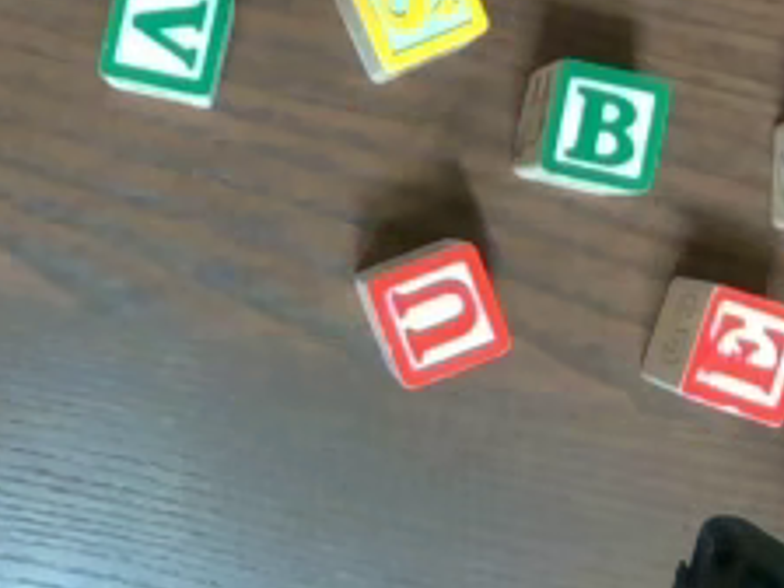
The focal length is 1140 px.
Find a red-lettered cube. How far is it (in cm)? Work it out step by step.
Position in the image: (425, 292)
Edge pixels: (411, 253), (457, 374)
Apparent span = √((457 − 411)² + (374 − 253)²) = 129 px
Physical span ≈ 3.3 cm
Depth = focal length × physical span ÷ apparent span = 1140 × 3.3 ÷ 129 = 29.2 cm
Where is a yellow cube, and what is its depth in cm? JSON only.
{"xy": [411, 1], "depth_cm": 29.4}
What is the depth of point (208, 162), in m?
0.323
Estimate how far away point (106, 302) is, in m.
0.322
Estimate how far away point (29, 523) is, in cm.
32.1
